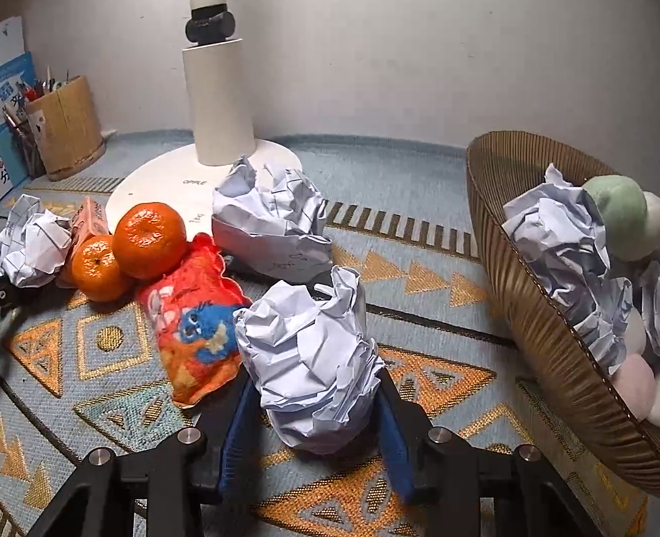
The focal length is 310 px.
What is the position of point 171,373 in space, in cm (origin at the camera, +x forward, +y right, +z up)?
(10.6, -6.2, -4.1)

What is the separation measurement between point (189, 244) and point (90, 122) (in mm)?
305

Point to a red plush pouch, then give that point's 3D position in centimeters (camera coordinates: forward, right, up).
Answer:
(193,322), at (11.4, -5.5, -2.1)

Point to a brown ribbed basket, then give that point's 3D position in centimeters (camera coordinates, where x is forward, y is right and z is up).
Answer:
[554,342], at (7.0, 6.5, -1.9)

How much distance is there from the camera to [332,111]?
0.250 meters

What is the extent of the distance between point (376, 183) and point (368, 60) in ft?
0.347

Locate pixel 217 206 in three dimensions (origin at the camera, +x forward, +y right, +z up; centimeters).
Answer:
(13.0, -5.0, 2.8)

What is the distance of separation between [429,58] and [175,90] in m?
0.251

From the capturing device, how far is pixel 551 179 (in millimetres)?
151

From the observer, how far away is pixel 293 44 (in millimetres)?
212

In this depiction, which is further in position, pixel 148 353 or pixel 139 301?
pixel 139 301

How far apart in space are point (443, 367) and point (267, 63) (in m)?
0.269

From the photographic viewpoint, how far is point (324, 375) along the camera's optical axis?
0.083 m

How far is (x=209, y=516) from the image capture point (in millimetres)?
80

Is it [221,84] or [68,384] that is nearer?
[68,384]

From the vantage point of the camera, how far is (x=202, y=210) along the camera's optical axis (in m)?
0.183

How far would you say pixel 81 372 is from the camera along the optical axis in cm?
11.4

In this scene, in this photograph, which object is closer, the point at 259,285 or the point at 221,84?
the point at 259,285

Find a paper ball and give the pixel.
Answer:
(29, 243)

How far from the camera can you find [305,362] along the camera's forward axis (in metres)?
0.084
